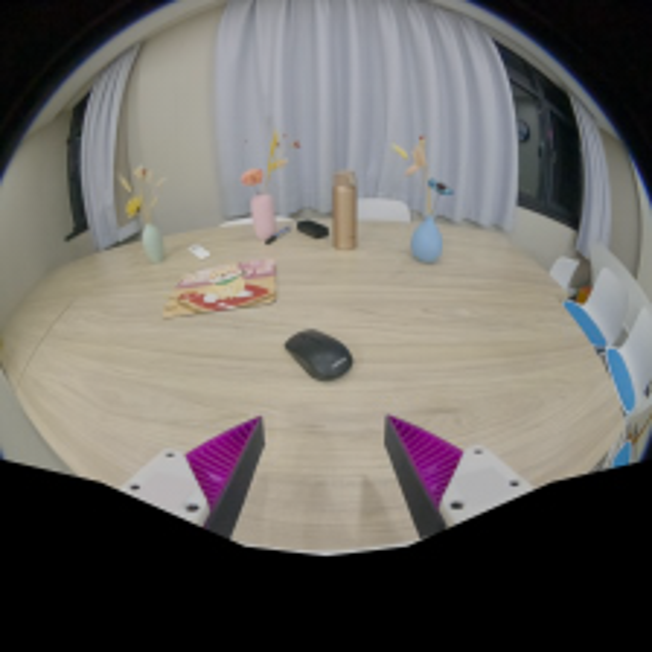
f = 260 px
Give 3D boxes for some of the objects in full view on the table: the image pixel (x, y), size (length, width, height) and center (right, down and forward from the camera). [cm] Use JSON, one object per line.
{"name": "black computer mouse", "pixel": [327, 359], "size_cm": [9.0, 5.5, 3.1], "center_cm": [-1.0, 4.3, 35.3]}

